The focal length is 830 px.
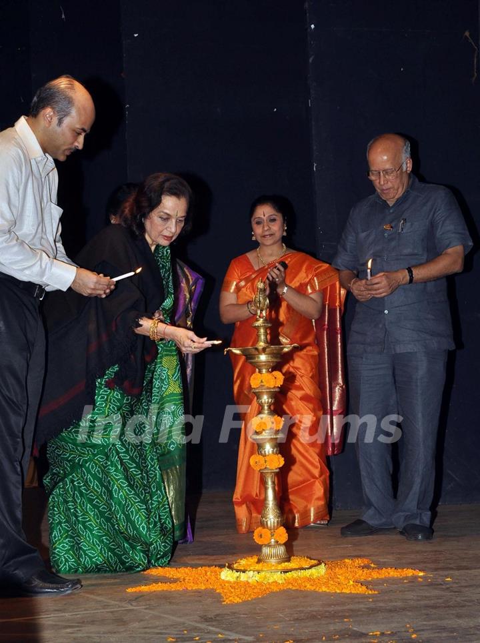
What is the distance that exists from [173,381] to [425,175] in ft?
6.31

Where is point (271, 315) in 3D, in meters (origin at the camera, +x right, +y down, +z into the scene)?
(0.16, -0.03, 4.20)

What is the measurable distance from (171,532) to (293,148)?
2929 millimetres

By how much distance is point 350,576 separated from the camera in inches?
108

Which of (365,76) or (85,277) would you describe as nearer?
(85,277)

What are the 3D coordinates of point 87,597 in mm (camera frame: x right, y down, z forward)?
(-486, 879, 2648)

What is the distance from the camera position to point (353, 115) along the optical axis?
4445 millimetres

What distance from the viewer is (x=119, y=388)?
3.22 meters

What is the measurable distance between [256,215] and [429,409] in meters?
1.39

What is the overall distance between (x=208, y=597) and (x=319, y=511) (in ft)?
5.12

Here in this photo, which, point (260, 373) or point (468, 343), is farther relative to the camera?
point (468, 343)

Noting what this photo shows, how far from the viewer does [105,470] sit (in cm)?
316

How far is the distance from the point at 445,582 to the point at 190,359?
1.62m

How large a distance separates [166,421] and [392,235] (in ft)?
4.37

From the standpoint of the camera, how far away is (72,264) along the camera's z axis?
3004 mm

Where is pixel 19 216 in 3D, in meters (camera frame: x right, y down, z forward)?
(-0.74, -0.35, 2.80)

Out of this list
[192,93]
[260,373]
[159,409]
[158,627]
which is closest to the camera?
[158,627]

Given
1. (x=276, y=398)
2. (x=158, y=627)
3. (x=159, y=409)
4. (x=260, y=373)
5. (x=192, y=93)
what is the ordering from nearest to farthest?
(x=158, y=627) < (x=260, y=373) < (x=159, y=409) < (x=276, y=398) < (x=192, y=93)

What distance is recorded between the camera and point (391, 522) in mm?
3725

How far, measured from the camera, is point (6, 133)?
2.81 meters

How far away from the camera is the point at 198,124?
5.21 m

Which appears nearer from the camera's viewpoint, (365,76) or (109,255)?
(109,255)

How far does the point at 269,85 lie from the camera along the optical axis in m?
5.34
